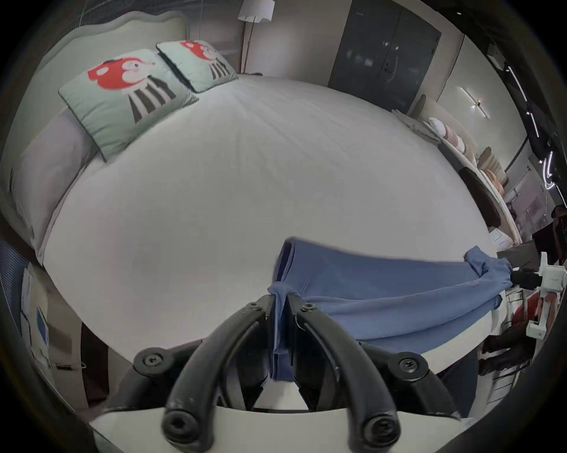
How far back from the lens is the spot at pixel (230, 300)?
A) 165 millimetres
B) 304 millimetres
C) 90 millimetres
A
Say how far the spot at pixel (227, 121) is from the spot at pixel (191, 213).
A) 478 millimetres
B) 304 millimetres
B
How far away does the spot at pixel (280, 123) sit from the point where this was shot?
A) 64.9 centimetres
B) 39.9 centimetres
B
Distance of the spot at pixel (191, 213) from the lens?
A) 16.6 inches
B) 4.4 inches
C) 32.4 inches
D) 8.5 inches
D
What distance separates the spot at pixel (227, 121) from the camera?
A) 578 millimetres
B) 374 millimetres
B
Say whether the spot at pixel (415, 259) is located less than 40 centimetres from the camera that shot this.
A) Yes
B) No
A
